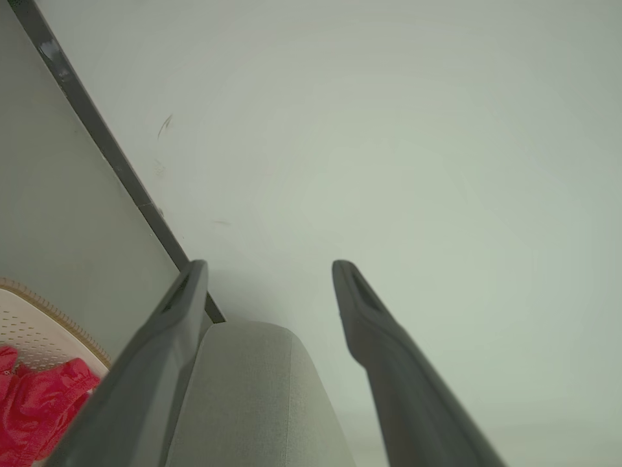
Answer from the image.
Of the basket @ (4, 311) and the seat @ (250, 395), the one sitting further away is the seat.
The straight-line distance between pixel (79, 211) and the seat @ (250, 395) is 51.4 centimetres.
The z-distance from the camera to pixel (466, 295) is 94.9 centimetres.
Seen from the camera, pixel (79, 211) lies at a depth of 59.0 centimetres.
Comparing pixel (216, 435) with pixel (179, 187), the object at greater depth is pixel (179, 187).
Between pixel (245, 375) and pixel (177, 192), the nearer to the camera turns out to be pixel (245, 375).
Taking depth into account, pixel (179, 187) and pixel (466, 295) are 85.2 centimetres apart.
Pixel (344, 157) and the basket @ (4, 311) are 64.5 centimetres apart.
